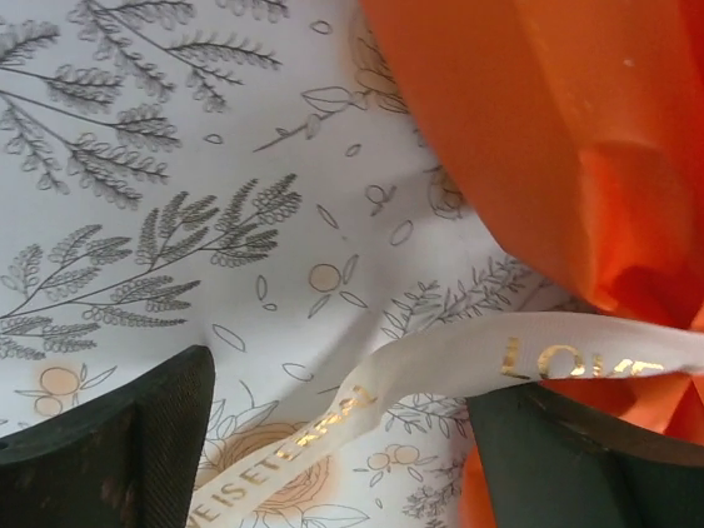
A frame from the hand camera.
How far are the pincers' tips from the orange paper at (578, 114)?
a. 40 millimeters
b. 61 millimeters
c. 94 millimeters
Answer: c.
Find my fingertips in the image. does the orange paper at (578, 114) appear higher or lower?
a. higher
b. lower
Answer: a.
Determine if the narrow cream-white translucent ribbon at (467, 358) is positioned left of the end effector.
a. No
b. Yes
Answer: a.
